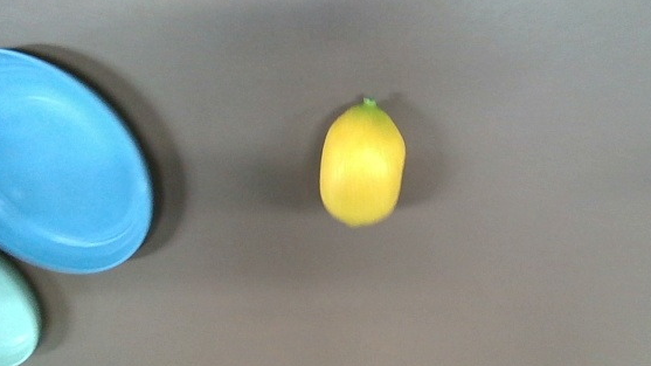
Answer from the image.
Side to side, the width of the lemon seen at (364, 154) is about 2 in.
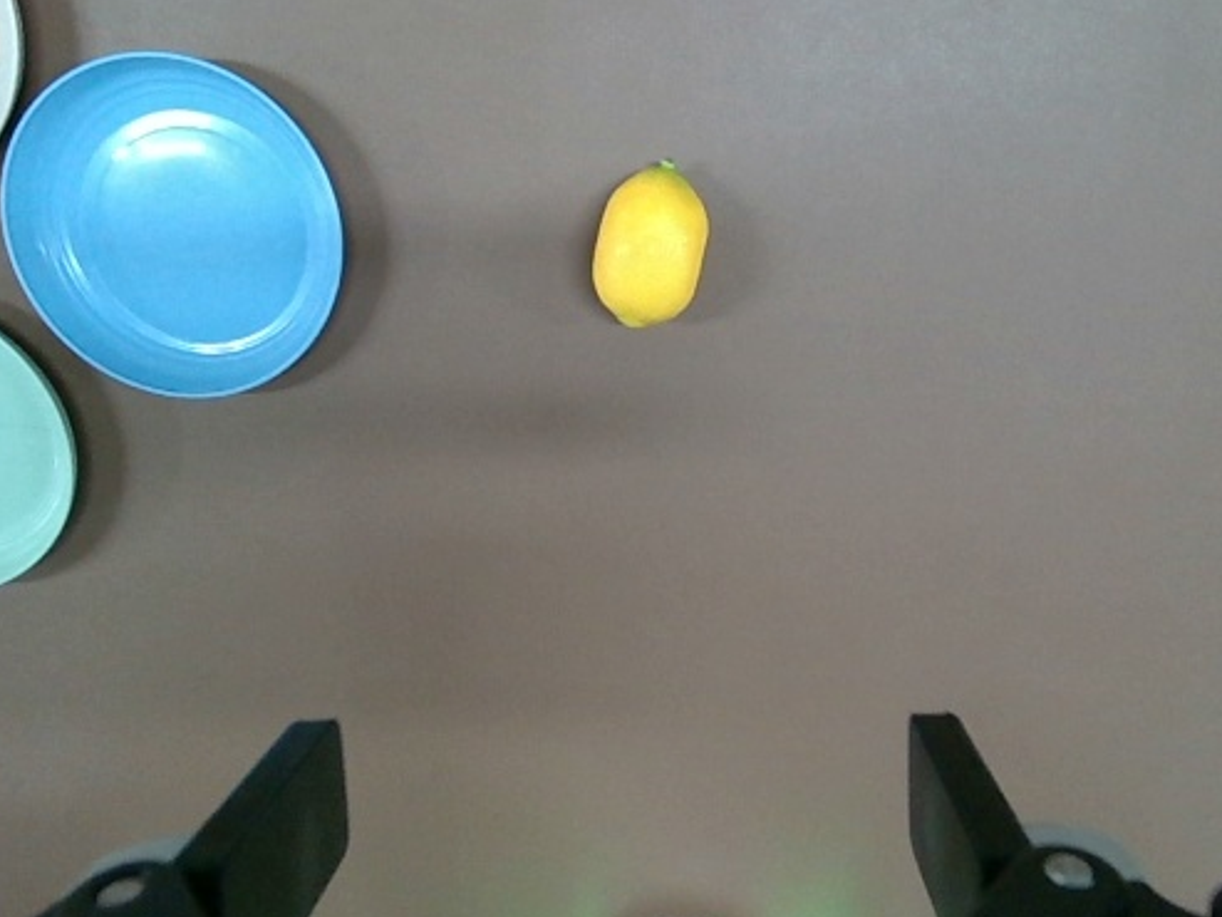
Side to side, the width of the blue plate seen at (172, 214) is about 8 in.
